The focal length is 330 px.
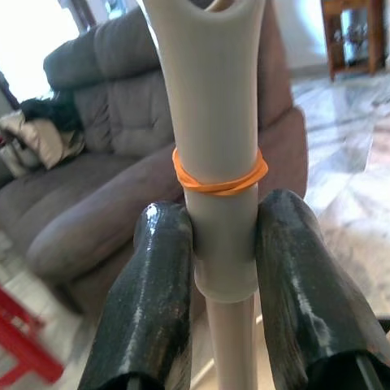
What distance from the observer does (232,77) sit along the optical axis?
6.9 centimetres

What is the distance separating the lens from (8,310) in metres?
1.18

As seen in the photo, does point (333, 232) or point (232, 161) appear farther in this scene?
point (333, 232)

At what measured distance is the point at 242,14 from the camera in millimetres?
63

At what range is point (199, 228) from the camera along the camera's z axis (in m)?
0.09

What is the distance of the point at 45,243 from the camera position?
2.575 ft

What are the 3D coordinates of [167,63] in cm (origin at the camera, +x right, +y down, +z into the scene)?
(-0.6, -2.8, 7.1)

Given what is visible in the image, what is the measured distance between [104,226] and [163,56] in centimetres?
74.6

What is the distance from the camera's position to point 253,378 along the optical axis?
13.7 cm

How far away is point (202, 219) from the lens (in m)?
0.09

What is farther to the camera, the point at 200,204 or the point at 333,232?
the point at 333,232

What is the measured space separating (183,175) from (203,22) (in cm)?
3.7

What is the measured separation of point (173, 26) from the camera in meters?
0.06

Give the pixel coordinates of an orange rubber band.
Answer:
(220, 187)

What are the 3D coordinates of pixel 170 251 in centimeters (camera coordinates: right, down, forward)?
(-0.6, 1.3, 7.4)

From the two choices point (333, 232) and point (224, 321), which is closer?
point (224, 321)

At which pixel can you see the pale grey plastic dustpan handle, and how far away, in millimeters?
(214, 138), 75 millimeters

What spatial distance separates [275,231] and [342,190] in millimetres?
1385

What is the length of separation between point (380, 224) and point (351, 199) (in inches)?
7.16
